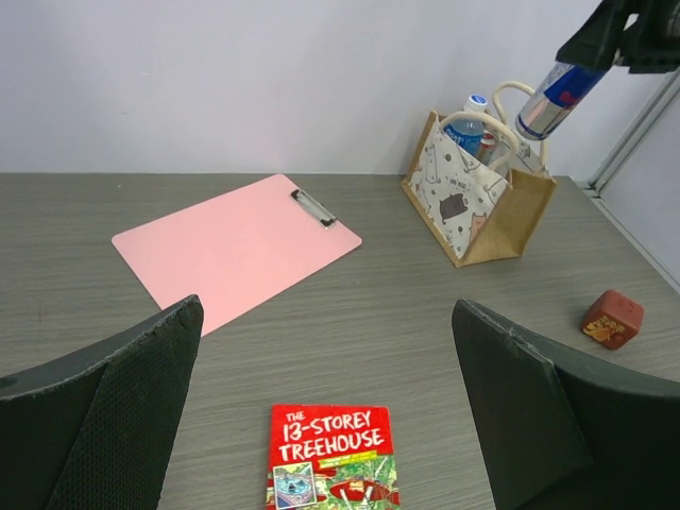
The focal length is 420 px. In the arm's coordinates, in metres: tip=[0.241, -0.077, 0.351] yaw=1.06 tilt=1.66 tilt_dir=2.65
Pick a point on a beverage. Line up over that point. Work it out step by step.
Beverage: pixel (567, 84)
Where the gripper would land: below the picture
Offset right in the picture ≈ 0.264 m
Offset up in the picture ≈ 0.362 m
Picture right, in the arm's axes = (cos(yaw), sin(yaw)) = (cos(1.06), sin(1.06)) = (0.489, 0.872)
Picture up, in the arm's axes = (-sin(yaw), cos(yaw)) = (-0.872, 0.489)
Move = offset right × picture right + offset up × picture up = 0.264 × (0.489, 0.872) + 0.362 × (-0.872, 0.489) = (-0.187, 0.407) m
New position = tip + move = (0.241, -0.077) + (-0.187, 0.407) = (0.054, 0.330) m
Distance to move = √((-0.187)² + 0.407²) = 0.448 m
Already lined up (within 0.02 m)? 0.448 ≥ 0.02, so no
